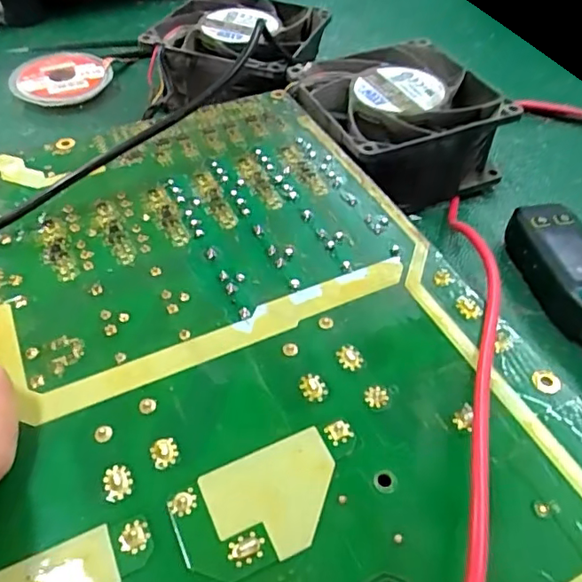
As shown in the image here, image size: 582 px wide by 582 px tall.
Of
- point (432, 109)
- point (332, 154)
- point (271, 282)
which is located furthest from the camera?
point (432, 109)

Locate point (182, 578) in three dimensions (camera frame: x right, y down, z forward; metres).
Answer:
(-0.023, 0.062, 0.120)

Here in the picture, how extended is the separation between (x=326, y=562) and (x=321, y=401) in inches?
1.58

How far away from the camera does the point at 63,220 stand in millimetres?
195

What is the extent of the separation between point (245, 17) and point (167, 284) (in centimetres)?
20.4

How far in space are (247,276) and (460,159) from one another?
4.85 inches

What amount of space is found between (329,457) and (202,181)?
118 mm

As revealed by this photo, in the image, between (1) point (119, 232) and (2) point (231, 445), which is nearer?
(2) point (231, 445)

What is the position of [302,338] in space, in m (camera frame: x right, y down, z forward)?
(0.003, 0.014, 0.163)

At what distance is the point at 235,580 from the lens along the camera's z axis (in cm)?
12.0

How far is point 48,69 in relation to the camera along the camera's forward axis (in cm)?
31.6

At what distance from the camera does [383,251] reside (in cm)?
18.7

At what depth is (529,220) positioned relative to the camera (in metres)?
0.227

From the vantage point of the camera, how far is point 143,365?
0.508 ft

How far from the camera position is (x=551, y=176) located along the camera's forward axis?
0.910 feet

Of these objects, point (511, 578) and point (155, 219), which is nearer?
point (511, 578)

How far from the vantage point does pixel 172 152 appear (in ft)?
0.734

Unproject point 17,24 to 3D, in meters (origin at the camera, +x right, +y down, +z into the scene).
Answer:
(-0.183, -0.178, 0.372)

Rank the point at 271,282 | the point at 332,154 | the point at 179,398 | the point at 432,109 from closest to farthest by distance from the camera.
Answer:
1. the point at 179,398
2. the point at 271,282
3. the point at 332,154
4. the point at 432,109

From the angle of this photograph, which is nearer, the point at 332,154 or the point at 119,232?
the point at 119,232

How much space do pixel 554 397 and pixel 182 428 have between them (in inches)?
3.92

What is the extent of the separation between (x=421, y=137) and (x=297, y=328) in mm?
109

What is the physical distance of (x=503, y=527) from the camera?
0.128 meters
